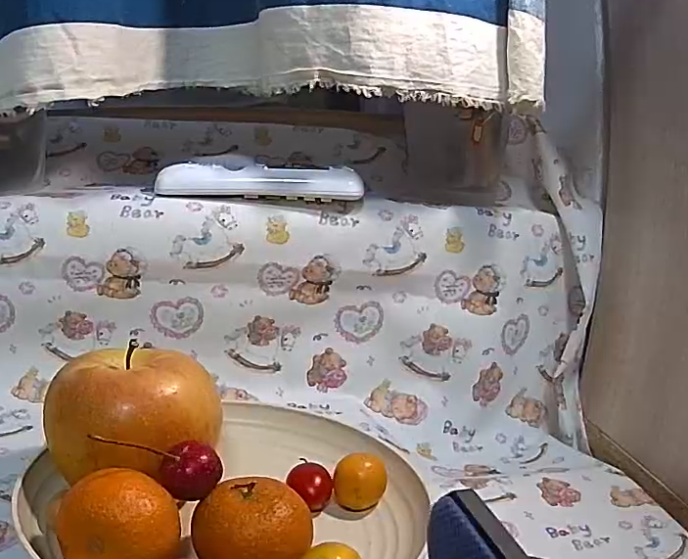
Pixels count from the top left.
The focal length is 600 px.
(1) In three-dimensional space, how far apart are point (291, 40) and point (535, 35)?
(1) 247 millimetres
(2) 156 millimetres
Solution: 2
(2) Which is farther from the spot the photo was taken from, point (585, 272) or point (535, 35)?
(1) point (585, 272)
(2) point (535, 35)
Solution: 1
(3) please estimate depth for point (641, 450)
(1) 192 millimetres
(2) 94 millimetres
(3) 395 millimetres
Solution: 3
